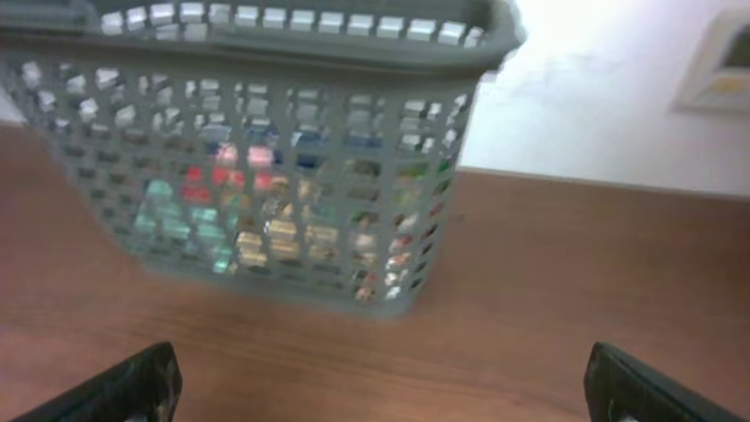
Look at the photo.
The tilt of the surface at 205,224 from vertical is 8 deg.
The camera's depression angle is 36 deg.
